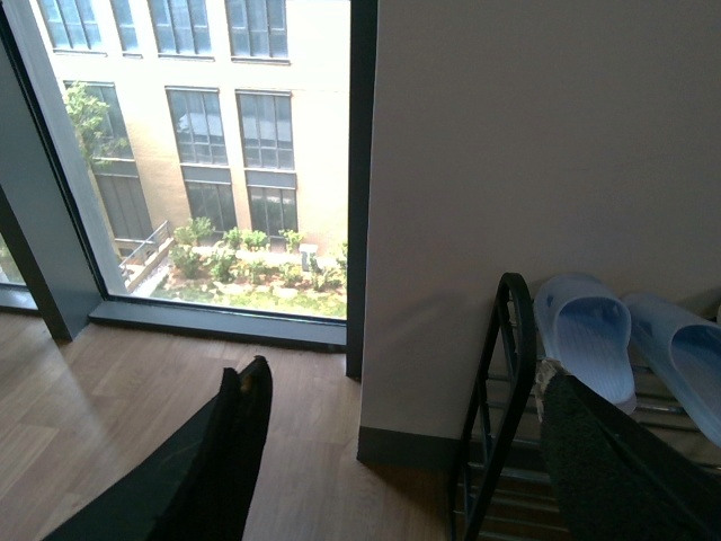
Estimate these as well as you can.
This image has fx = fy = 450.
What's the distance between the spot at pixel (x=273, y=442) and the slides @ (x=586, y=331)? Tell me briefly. Roughly 0.684 metres.
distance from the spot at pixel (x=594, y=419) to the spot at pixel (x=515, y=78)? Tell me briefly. Around 0.474 metres.
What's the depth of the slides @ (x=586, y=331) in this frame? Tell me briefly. 0.526 metres from the camera.
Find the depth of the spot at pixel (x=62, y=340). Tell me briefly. Estimated at 1.218 metres.
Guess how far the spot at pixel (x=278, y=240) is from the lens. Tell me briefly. Somewhere near 1.093 metres.
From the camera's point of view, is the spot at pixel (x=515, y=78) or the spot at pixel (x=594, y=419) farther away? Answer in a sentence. The more distant is the spot at pixel (x=515, y=78).
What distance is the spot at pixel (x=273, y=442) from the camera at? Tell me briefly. Roughly 0.953 metres from the viewpoint.
